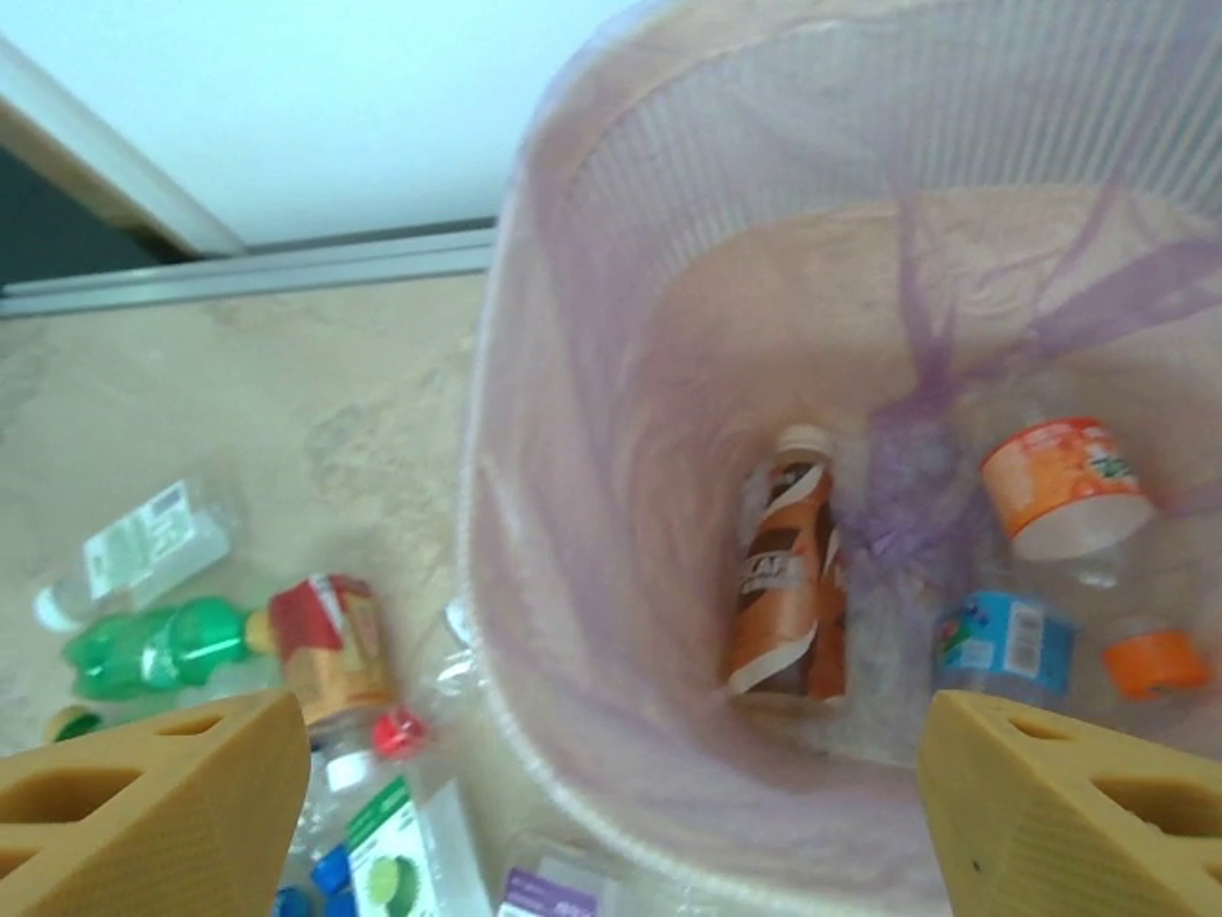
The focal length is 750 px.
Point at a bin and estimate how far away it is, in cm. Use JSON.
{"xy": [787, 211], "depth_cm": 30.9}
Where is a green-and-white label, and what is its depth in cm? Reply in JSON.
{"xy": [125, 553], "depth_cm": 55.6}
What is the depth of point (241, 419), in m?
0.627
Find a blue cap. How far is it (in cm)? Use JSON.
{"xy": [329, 874], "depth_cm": 43.4}
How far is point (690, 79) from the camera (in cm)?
24.6
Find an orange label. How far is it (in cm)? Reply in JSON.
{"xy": [1058, 463], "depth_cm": 32.8}
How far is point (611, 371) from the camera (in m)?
0.277
